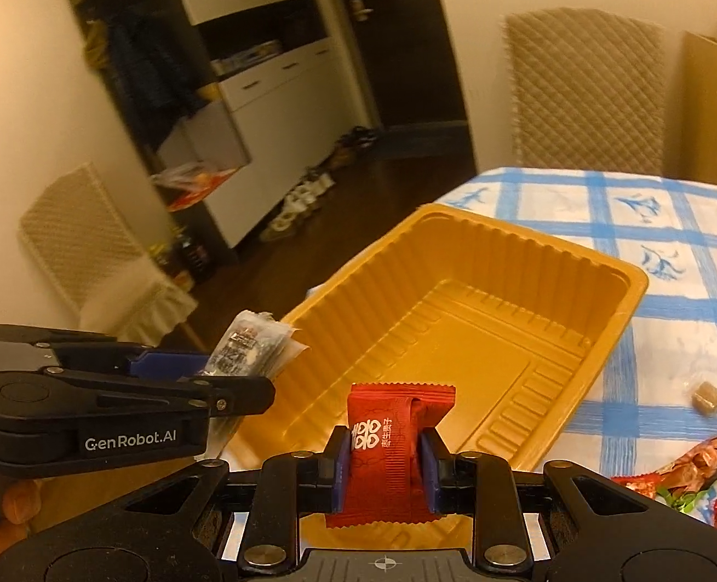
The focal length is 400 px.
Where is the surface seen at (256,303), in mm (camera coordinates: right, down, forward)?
(-458, 48, 1795)

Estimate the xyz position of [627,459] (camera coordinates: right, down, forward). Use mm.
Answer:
(171, 103, 202)

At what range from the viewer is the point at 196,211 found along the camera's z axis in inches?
75.23

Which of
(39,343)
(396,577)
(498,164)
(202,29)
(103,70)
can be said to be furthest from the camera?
(202,29)

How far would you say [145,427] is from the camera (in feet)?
0.38

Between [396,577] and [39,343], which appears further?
[39,343]

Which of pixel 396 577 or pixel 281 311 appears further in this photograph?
pixel 281 311

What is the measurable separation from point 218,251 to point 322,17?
1.88 m

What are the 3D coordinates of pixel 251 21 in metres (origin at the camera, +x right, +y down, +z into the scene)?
(-0.678, -1.686, 2.079)

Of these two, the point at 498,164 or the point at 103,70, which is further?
the point at 103,70

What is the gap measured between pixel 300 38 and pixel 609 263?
2.87 m

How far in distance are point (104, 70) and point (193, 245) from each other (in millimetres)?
1075

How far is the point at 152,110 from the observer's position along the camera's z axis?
1.69 metres

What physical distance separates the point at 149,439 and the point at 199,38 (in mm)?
2147

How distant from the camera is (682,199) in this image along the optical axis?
378mm

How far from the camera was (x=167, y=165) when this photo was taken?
197.6 cm

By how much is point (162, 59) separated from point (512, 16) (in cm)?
160.9

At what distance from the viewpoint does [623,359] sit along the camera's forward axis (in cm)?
25.8

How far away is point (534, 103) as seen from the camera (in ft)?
3.03

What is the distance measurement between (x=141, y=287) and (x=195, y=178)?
84.7cm

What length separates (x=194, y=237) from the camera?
2027 mm

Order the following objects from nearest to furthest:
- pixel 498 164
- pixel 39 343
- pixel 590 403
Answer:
pixel 39 343 < pixel 590 403 < pixel 498 164

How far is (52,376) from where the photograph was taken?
4.42 inches
